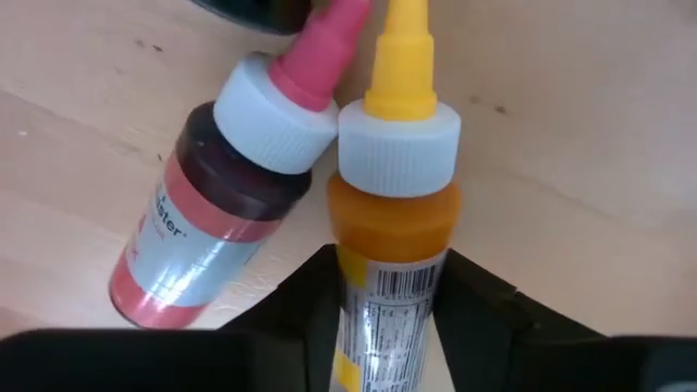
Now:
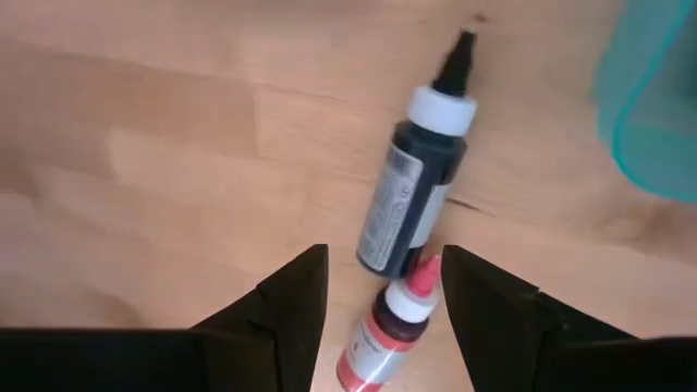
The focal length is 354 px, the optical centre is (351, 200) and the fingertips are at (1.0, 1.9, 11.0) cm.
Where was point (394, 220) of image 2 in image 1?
out of view
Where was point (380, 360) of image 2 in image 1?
[193, 258]
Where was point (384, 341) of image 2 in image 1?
[204, 214]
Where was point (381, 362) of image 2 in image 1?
[197, 261]
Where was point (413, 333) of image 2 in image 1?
[276, 199]
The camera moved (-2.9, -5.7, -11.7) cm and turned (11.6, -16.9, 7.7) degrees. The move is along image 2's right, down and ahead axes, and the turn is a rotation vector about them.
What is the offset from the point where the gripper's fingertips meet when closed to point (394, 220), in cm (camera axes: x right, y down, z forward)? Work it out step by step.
Same point in image 1: out of view, so can't triangulate
Depth ≈ 16.8 cm
Right of the camera = (x - centre x) * depth / focal length = (394 - 351) * 16.8 / 354 = 2.0 cm
Down from the camera = (y - centre y) * depth / focal length = (220 - 200) * 16.8 / 354 = 0.9 cm
From the fingertips = (right, down, depth) - fingertips = (2.0, 0.9, 16.8) - (1.0, 1.9, 11.0) = (1.0, -1.0, 5.8) cm
Would closing now pinch that exact spot? no
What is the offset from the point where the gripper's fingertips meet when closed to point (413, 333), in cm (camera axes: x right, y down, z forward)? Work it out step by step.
Same point in image 1: (276, 199)
Lens distortion: small
Corrected for the turn = (276, 199) rotated by (-11.6, 16.9, -7.7) degrees = (387, 274)
Parallax in y = 274 - 333 = -59 px
Pixels from centre = 274 - 200 = 74 px
Depth = (focal length * move down - pixels from centre * move ahead) / parallax = (354 * (-5.7) - 74 * (-11.7)) / (-59) = (-2017.8 - (-865.8)) / (-59) = -1152 / (-59) = 19.5 cm
Right of the camera = (x - centre x) * depth / focal length = (413 - 351) * 19.5 / 354 = 3.4 cm
Down from the camera = (y - centre y) * depth / focal length = (333 - 200) * 19.5 / 354 = 7.3 cm
From the fingertips = (right, down, depth) - fingertips = (3.4, 7.3, 19.5) - (1.0, 1.9, 11.0) = (2.4, 5.4, 8.5) cm
Would closing now pinch that exact spot? no
